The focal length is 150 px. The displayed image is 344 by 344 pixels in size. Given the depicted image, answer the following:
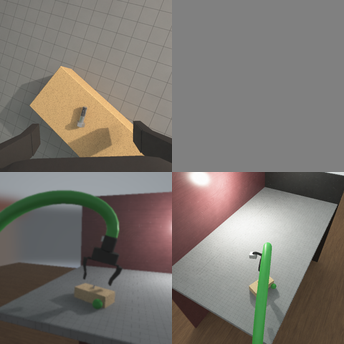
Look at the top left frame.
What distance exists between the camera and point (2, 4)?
0.262 m

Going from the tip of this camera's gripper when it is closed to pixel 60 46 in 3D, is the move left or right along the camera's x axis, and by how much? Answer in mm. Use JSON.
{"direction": "left", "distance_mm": 42}

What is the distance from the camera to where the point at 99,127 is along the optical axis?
18.1 cm

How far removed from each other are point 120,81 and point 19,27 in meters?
0.194

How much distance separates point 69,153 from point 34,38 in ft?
0.652

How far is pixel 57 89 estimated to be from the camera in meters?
0.193

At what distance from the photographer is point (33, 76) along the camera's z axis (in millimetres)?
250

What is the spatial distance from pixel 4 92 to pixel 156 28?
10.44 inches

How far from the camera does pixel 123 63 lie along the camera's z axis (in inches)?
8.48

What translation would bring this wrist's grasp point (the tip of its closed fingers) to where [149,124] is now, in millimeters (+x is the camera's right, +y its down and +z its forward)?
(88, 7, 55)

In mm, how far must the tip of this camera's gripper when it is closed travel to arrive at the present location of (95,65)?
107

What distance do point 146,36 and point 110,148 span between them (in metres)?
0.157

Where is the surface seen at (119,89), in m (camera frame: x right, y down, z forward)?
(0.049, 0.005, 0.217)

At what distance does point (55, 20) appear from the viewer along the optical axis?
23.9cm

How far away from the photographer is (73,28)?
232 millimetres

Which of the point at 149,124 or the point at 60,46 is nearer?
the point at 149,124

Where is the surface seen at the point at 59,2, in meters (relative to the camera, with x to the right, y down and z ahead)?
(-0.042, -0.133, 0.236)

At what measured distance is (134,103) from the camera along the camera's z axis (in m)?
0.213

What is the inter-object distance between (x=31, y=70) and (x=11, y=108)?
0.255ft

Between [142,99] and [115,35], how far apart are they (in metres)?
0.100

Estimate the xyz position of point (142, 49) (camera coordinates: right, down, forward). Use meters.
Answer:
(0.079, -0.052, 0.209)

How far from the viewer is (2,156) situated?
0.104 meters
